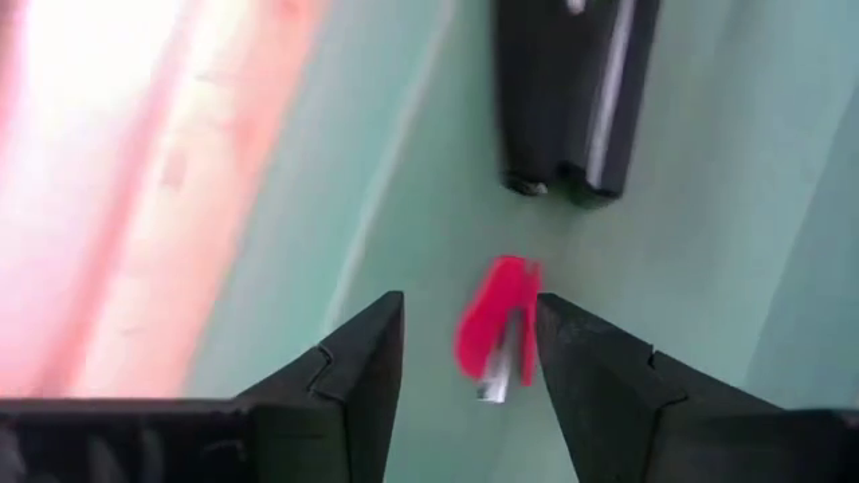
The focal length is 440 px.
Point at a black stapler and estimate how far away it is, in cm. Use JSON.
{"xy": [575, 93], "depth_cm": 12.2}
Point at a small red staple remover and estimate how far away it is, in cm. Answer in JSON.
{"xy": [495, 326], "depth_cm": 14.7}
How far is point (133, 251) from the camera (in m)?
0.16
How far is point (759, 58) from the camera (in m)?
0.14
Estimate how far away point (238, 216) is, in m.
0.16
